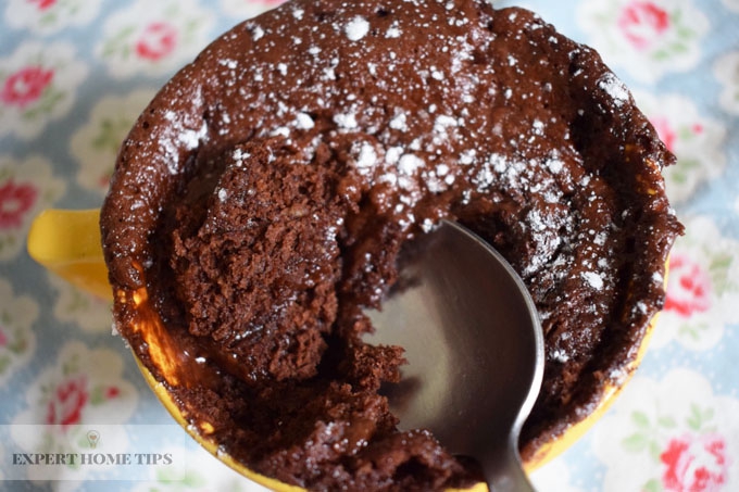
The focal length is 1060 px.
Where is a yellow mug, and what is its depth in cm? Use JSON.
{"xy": [88, 274], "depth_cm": 20.1}
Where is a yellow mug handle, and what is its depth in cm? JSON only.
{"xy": [71, 248], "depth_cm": 19.2}
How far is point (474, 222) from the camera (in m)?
0.192
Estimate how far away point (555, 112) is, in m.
0.189
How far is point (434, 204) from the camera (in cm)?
19.2
